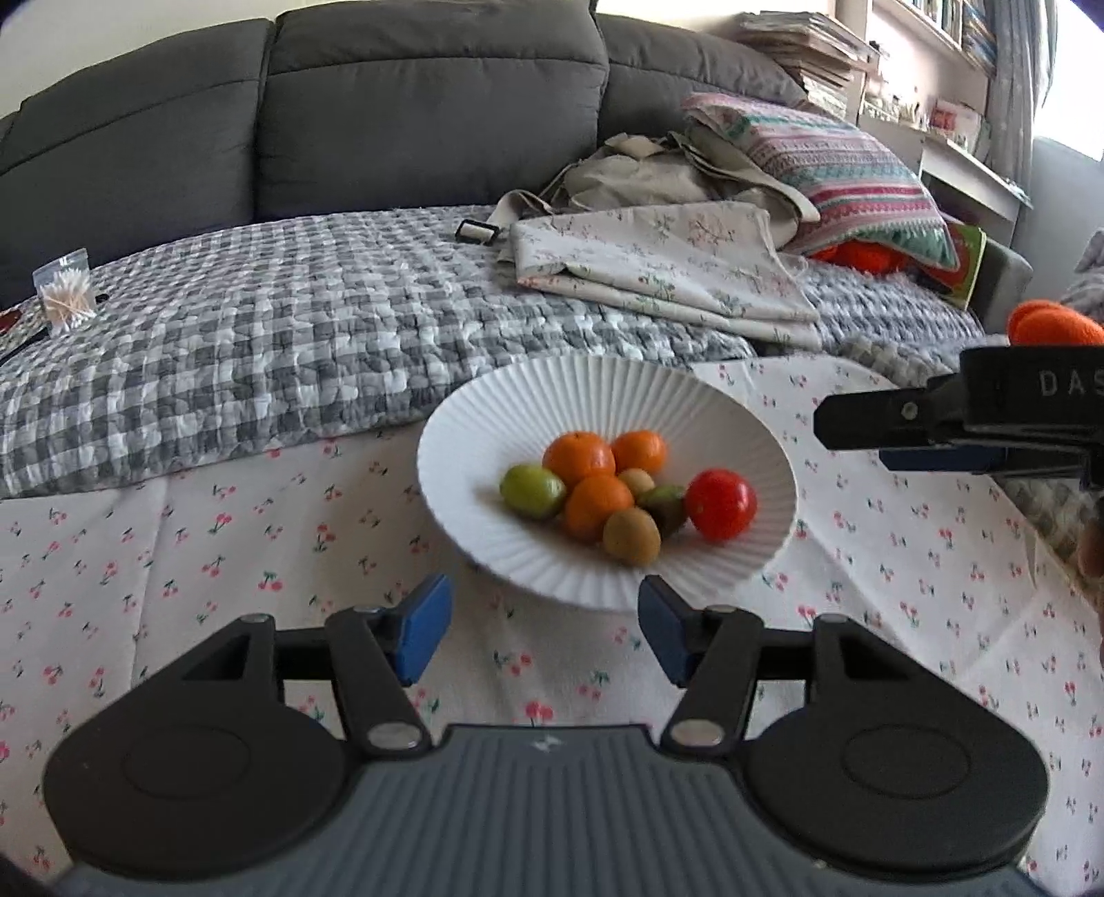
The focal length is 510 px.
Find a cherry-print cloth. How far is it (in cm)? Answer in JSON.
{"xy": [116, 580], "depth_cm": 22.4}
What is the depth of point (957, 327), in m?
0.571
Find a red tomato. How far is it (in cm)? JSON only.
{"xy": [722, 502], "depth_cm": 24.2}
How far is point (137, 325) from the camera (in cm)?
32.5
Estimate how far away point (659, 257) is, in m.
0.516
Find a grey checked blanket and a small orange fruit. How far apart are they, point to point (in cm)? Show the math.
Grey checked blanket: pixel (243, 341), depth ≈ 32.3 cm
Small orange fruit: pixel (599, 496), depth ≈ 25.2 cm
Offset in the image plane ≈ 27.0 cm
Depth offset = 32.3 - 25.2 = 7.1 cm
Total distance = √(offset in the image plane² + depth offset²) = √(27.0² + 7.1²) = 27.9 cm
